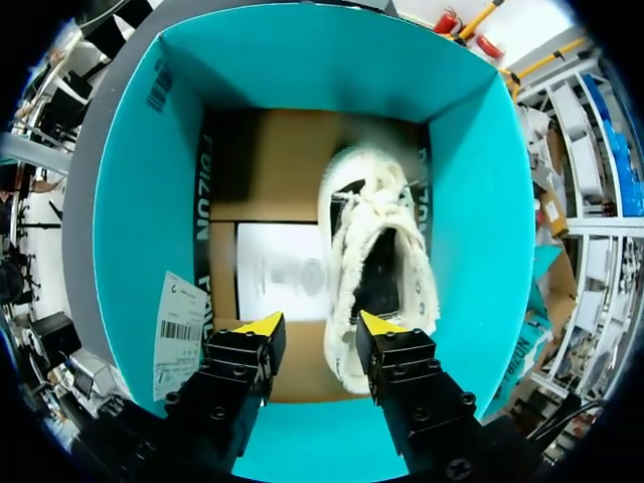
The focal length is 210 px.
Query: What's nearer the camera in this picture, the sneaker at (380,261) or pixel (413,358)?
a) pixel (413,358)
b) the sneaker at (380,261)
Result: a
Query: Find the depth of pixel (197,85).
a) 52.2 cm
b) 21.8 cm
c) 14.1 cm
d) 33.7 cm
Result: c
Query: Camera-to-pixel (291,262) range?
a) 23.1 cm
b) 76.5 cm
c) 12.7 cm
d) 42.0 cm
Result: a
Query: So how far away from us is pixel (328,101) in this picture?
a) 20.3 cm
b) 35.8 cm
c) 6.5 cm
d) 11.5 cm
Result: a
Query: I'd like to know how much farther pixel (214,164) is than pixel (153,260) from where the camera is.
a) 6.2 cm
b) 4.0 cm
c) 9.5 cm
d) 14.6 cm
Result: c
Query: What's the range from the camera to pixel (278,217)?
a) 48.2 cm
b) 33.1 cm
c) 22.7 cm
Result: c
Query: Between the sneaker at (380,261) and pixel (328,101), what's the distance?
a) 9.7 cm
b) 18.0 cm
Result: b
